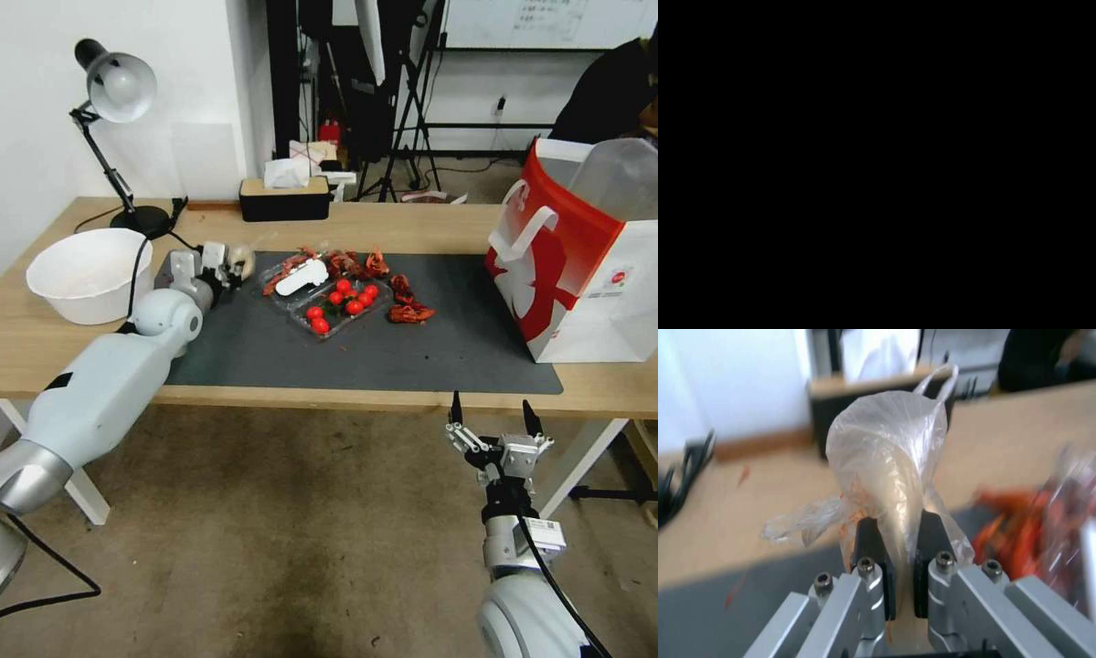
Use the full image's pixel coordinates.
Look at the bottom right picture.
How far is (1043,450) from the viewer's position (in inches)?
14.33

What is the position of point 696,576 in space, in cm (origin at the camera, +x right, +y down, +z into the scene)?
(-17.5, 5.6, 21.1)

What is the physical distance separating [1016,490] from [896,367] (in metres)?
0.23

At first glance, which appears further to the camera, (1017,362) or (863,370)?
(1017,362)

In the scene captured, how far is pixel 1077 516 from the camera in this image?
175mm

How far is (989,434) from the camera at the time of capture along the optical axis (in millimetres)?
407

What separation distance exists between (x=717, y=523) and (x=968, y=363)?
9.663 feet

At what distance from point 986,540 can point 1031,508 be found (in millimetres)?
41

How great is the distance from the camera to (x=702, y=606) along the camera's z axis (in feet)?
0.62

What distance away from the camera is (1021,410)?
1.595 ft

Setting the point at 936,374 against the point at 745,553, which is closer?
the point at 745,553

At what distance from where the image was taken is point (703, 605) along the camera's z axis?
0.19 metres

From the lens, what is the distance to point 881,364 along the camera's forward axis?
13.99 inches

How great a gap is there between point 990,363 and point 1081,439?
274.0cm

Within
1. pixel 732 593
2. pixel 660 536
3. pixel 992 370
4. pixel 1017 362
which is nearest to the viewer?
pixel 732 593

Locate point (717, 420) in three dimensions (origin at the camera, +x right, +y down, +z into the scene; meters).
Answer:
(-0.250, -0.091, 0.342)

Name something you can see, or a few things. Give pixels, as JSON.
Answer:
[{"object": "bag", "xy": [886, 453]}]

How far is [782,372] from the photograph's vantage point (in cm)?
33.4
